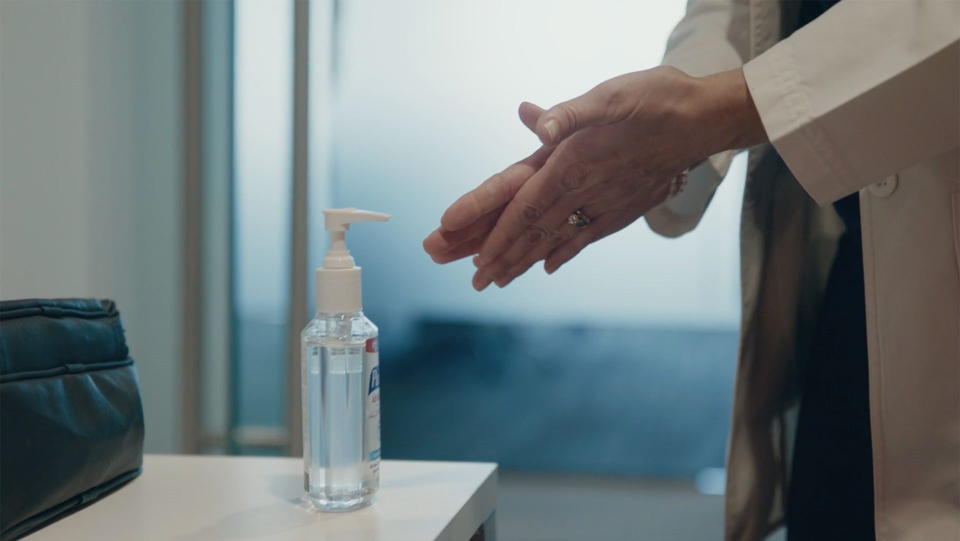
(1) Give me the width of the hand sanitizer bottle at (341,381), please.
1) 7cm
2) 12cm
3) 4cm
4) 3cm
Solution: 3) 4cm
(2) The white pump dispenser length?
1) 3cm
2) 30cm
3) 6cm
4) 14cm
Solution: 3) 6cm
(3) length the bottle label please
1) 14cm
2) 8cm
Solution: 2) 8cm
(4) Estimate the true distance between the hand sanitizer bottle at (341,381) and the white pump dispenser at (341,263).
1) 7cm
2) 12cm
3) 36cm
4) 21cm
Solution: 1) 7cm
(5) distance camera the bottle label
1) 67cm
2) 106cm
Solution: 1) 67cm
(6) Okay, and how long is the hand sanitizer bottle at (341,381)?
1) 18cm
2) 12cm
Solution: 1) 18cm
